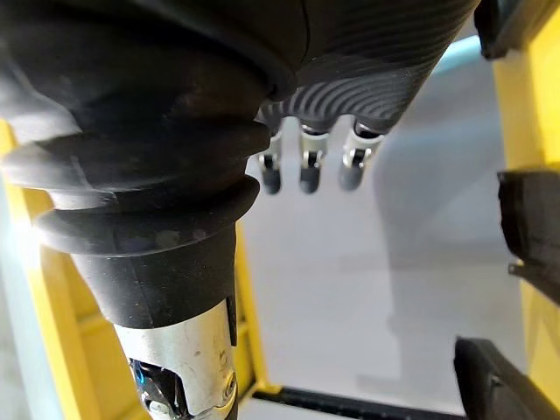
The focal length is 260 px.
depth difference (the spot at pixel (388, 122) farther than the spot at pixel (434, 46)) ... 47 millimetres.
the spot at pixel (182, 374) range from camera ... 93 millimetres.
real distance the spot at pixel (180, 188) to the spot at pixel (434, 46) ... 81 millimetres.
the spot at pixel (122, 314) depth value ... 86 millimetres.
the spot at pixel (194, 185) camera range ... 63 millimetres.
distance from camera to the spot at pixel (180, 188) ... 62 millimetres.
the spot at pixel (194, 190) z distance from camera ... 64 millimetres.
